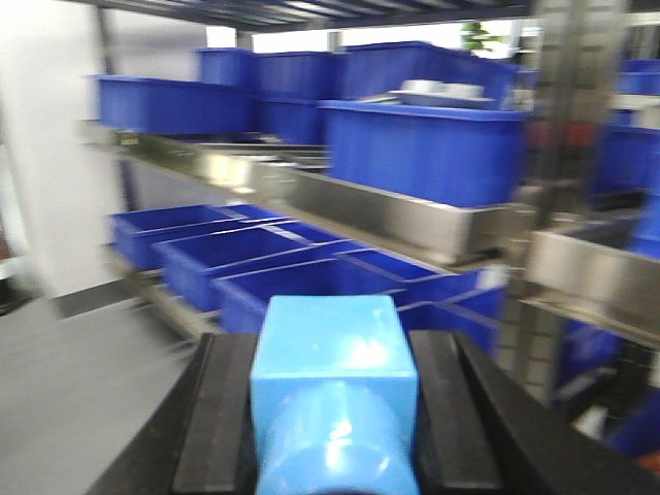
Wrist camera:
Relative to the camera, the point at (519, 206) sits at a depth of 79.3 centimeters.
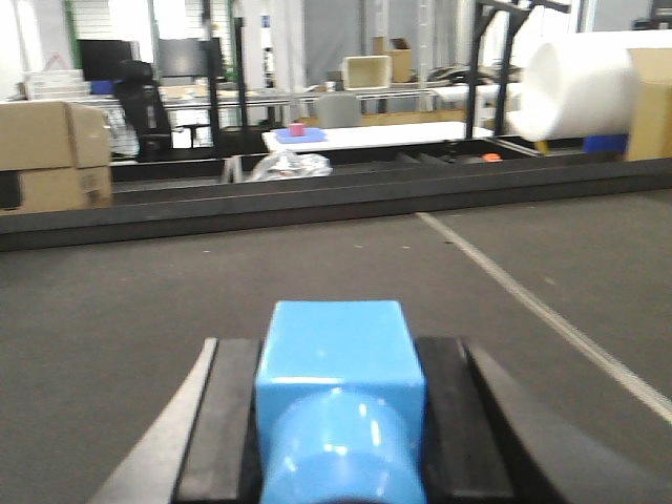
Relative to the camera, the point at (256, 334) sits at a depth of 71.5 centimeters.
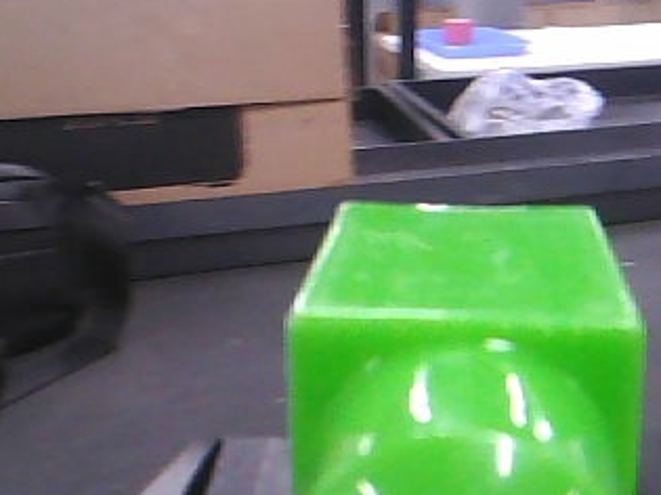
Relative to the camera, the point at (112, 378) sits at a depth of 81.8 centimeters.
